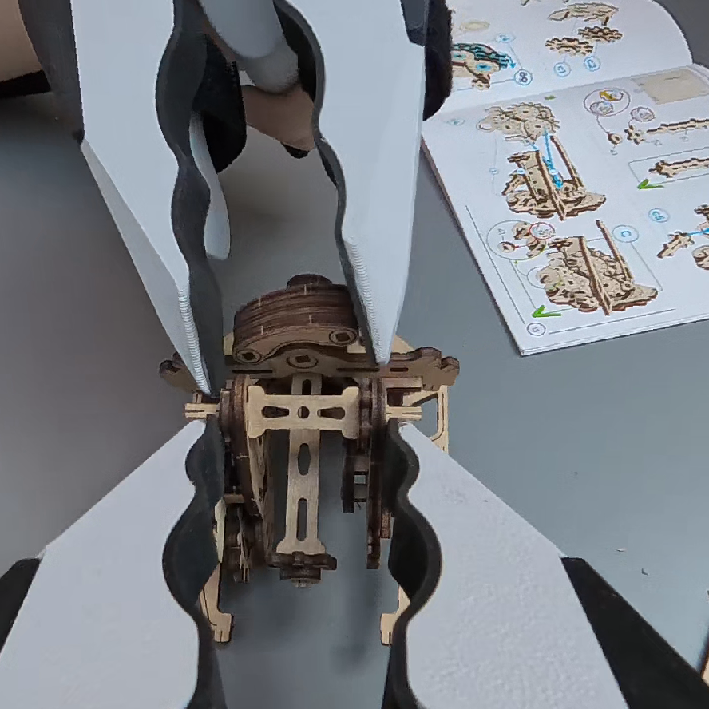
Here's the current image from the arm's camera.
straight-line distance the point at (639, 460) to the open instruction booklet located at (625, 176): 143 mm
viewer distance to the open instruction booklet located at (625, 176): 300 mm
viewer distance to the point at (639, 460): 206 mm
deeper of the point at (53, 414) and the point at (513, 284): the point at (513, 284)
farthest of the point at (247, 374) and the point at (647, 475): the point at (647, 475)
distance from camera to the point at (5, 282): 273 mm
range to the point at (455, 437): 214 mm
